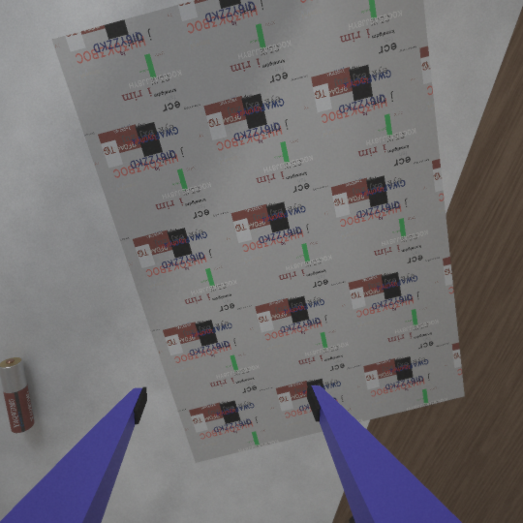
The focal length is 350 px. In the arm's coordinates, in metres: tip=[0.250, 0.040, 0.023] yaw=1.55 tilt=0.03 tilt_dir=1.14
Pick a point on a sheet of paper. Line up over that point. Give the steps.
Sheet of paper: pixel (276, 206)
Going straight down, the gripper lands at: (222, 299)
Error right in the picture ~ 0.035 m
Error up in the picture ~ 0.062 m
Picture right, in the arm's axes = (cos(yaw), sin(yaw)) = (cos(1.55), sin(1.55)) = (0.021, 1.000)
Picture up, in the arm's axes = (-sin(yaw), cos(yaw)) = (-1.000, 0.021)
Move = error right * picture right + error up * picture up = 0.035 * (0.021, 1.000) + 0.062 * (-1.000, 0.021) = (-0.061, 0.036) m
Target = tip + move = (0.250, 0.040) + (-0.061, 0.036) = (0.189, 0.076) m
Length of the move = sqrt((-0.061)**2 + 0.036**2) = 0.071 m
Lined up before the move (within 0.02 m)? 0.071 >= 0.02, so no
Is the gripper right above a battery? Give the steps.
Battery: pixel (16, 394)
Going straight down, the gripper lands at: (222, 299)
Error right in the picture ~ -0.139 m
Error up in the picture ~ -0.060 m
Picture right, in the arm's axes = (cos(yaw), sin(yaw)) = (cos(1.55), sin(1.55)) = (0.021, 1.000)
Picture up, in the arm's axes = (-sin(yaw), cos(yaw)) = (-1.000, 0.021)
Move = error right * picture right + error up * picture up = -0.139 * (0.021, 1.000) + (-0.060) * (-1.000, 0.021) = (0.057, -0.140) m
Target = tip + move = (0.250, 0.040) + (0.057, -0.140) = (0.307, -0.100) m
Length of the move = sqrt(0.057**2 + (-0.140)**2) = 0.151 m
Lined up (within 0.02 m)? 0.151 >= 0.02, so no
